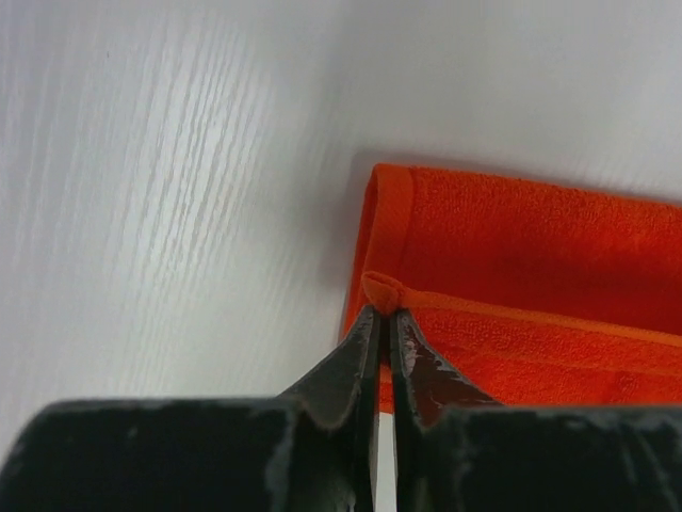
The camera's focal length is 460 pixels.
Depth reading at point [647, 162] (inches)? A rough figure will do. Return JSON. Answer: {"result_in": 7}
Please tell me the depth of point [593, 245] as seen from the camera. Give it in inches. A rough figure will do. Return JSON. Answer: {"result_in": 7}
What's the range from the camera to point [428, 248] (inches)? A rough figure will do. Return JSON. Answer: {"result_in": 7}
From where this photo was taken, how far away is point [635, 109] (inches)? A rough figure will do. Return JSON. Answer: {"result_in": 7}
